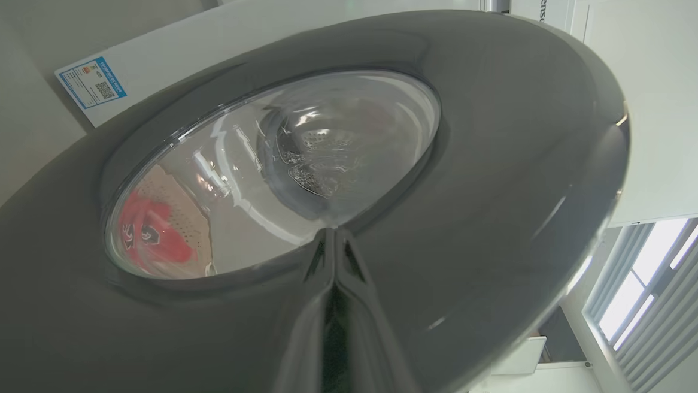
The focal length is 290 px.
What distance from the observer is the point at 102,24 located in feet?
1.294

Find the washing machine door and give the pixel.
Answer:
(494, 188)

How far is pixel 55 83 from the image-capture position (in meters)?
0.423

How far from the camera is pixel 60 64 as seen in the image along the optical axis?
41.1 cm

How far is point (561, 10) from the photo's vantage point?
1.059 ft
